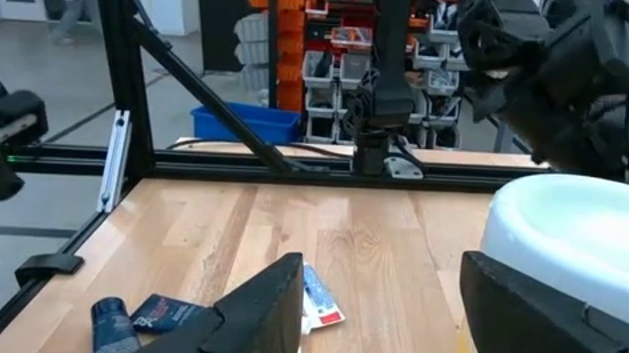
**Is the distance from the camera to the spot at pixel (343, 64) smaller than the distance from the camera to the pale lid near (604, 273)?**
no

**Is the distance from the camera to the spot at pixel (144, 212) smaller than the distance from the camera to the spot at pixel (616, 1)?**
no

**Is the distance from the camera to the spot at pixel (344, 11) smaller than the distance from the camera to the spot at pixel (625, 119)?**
no

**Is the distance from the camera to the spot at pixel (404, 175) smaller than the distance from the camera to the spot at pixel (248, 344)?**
no

